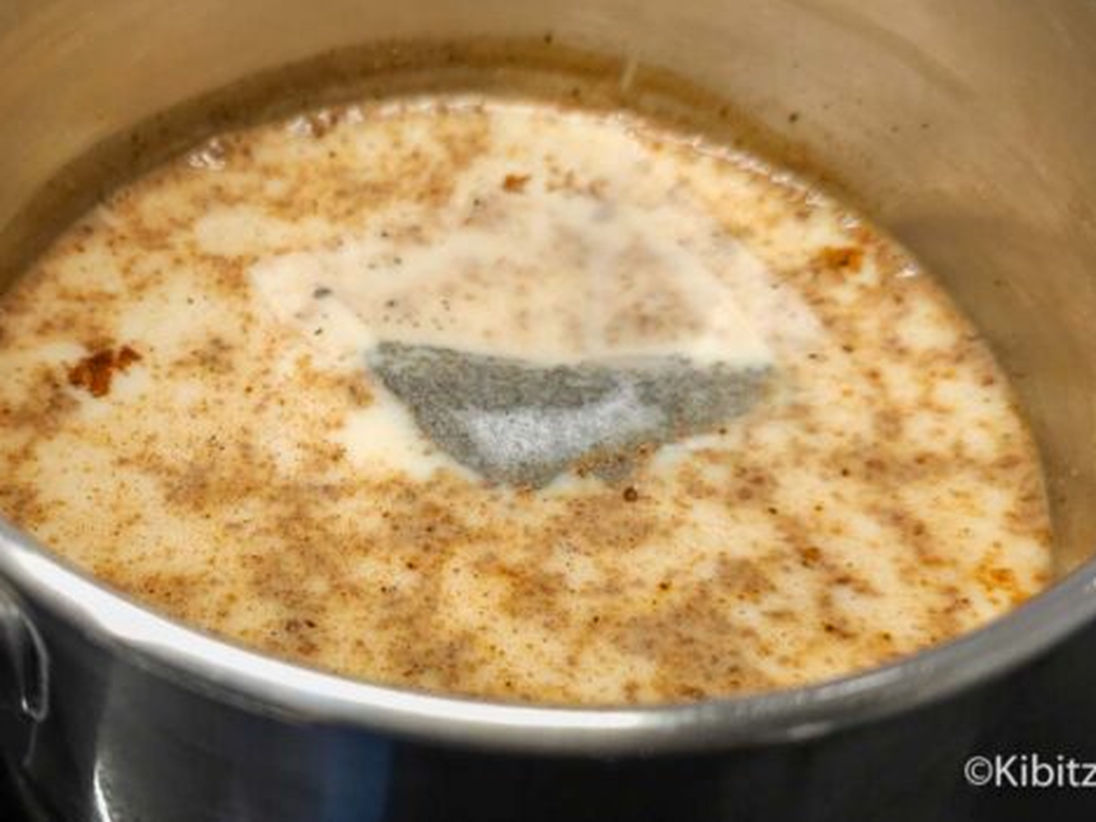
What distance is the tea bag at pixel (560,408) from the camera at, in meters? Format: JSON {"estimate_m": 0.357}
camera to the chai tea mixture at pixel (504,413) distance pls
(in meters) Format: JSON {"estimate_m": 0.355}
